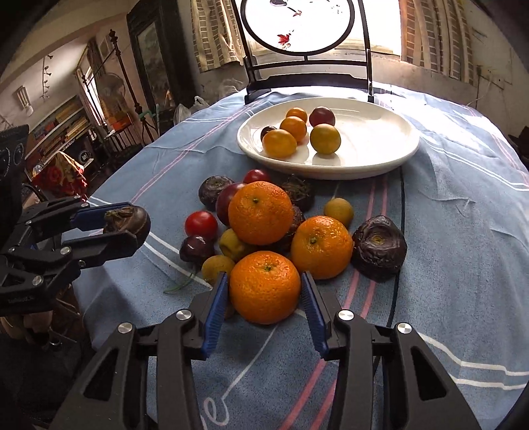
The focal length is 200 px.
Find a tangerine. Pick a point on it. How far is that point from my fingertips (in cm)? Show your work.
Where the fingertips would meet: pixel (267, 281), depth ≈ 12.9 cm
Tangerine: pixel (265, 287), depth ≈ 10.5 cm
Forward = object depth − fingertip depth = 10.5 − 12.9 = -2.4 cm
Right of the fingertips ≈ -0.1 cm
Down from the fingertips ≈ -0.4 cm
Straight-line distance = √(forward² + right² + down²) = √((-2.4)² + (-0.1)² + (-0.4)²) = 2.4 cm
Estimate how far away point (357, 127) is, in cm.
27.7
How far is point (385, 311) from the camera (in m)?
0.108
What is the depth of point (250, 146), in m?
0.247
